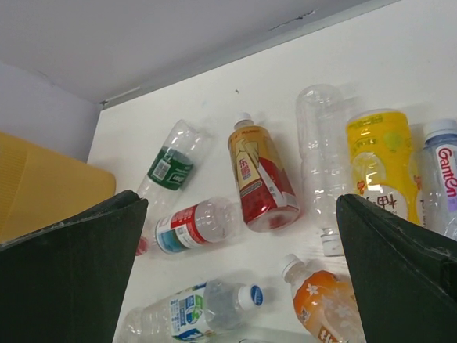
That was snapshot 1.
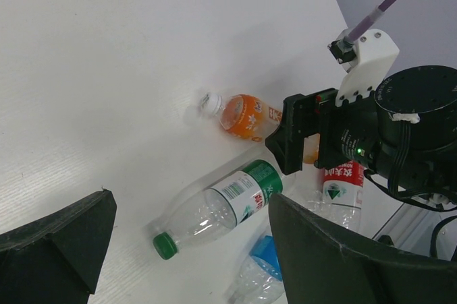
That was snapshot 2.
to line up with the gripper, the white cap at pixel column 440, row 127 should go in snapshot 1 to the left.
